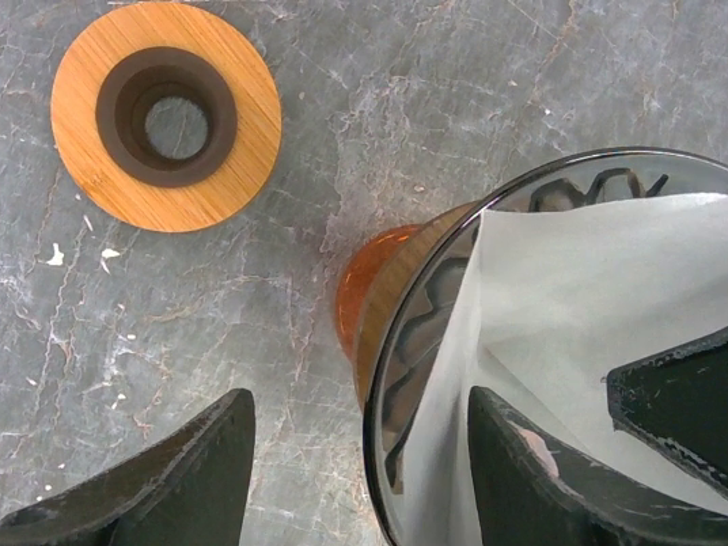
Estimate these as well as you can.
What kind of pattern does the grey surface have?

marbled, with veins and pale specks

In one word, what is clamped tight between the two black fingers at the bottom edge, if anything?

Nothing

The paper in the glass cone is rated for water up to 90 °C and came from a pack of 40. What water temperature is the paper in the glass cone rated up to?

90 °C

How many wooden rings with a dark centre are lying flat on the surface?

one

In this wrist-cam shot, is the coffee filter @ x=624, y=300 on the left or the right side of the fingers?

Right, as far as I can tell.

